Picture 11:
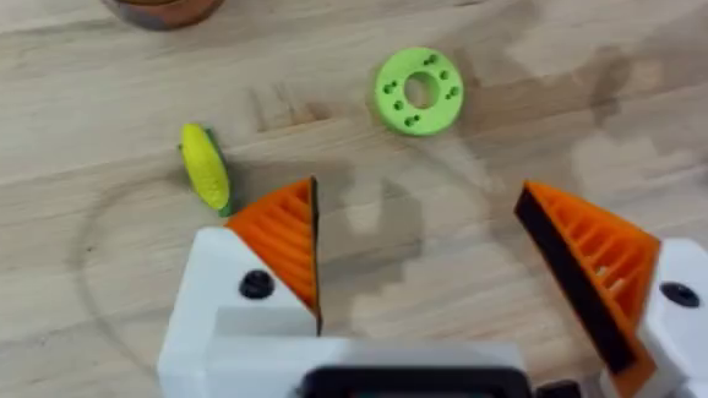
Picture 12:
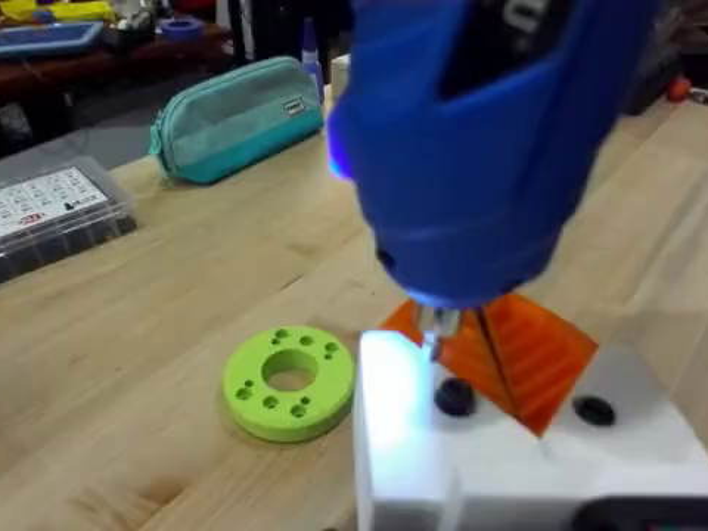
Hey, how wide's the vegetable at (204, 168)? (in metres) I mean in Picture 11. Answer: around 0.035m
